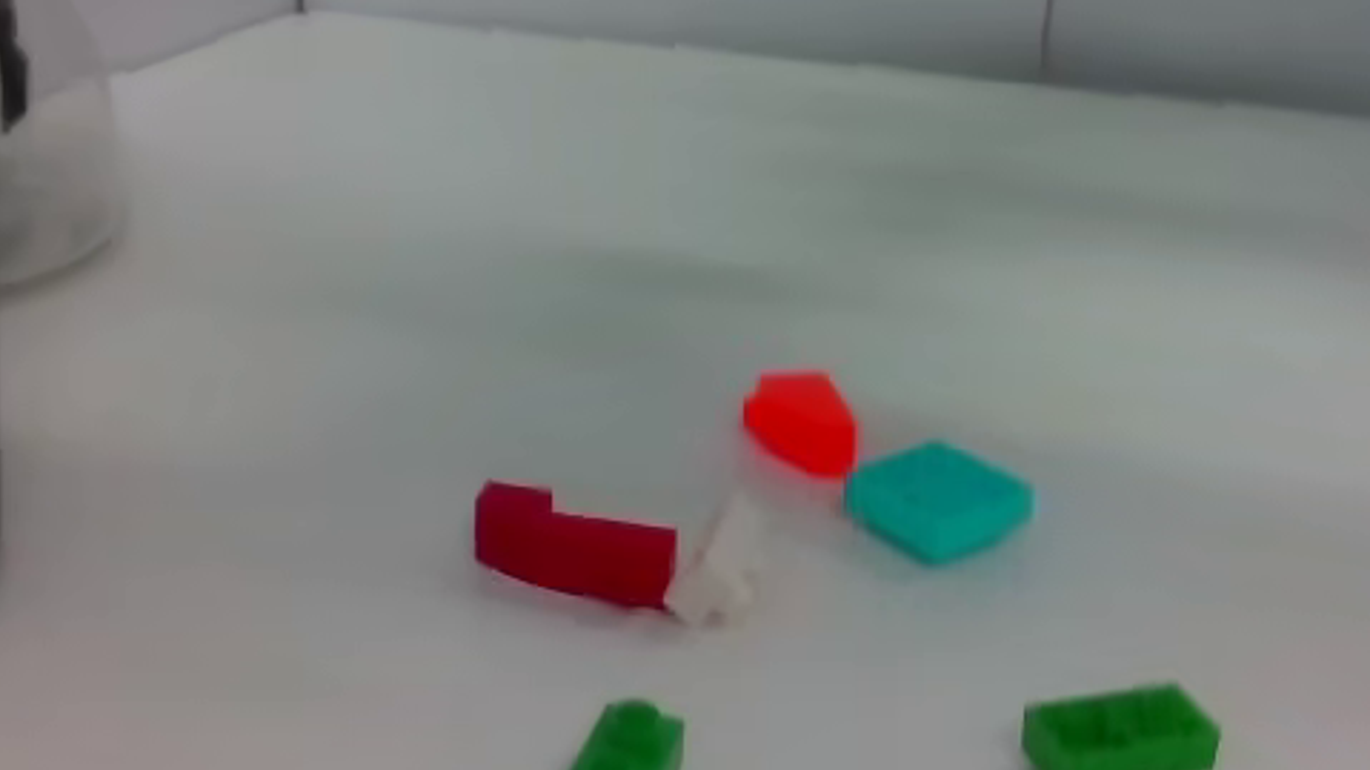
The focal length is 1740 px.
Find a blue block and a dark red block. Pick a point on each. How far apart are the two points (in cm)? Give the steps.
Blue block: pixel (925, 499), depth ~ 40.3 cm
Dark red block: pixel (590, 556), depth ~ 38.0 cm
Offset across the image ~ 7.7 cm
Depth offset = 40.3 - 38.0 = 2.3 cm
Distance = sqrt(offset across the image**2 + depth offset**2) = sqrt(7.7**2 + 2.3**2) = 8.0 cm
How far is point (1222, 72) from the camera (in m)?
0.846
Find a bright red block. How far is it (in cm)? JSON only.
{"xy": [799, 413], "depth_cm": 44.3}
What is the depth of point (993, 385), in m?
0.500
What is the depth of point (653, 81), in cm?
82.2
